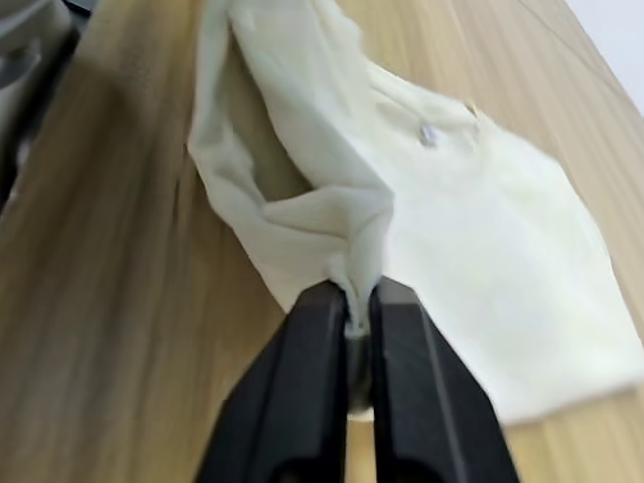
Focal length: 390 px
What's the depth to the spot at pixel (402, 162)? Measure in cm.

Somewhere near 24.5 cm.

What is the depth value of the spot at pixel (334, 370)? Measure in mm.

Looks like 65 mm.

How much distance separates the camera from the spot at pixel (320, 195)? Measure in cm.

10.9 cm from the camera.

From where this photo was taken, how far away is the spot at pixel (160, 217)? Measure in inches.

Close to 6.3 in.

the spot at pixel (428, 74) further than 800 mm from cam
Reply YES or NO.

NO

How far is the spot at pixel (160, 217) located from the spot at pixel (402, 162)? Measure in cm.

Approximately 15.0 cm.

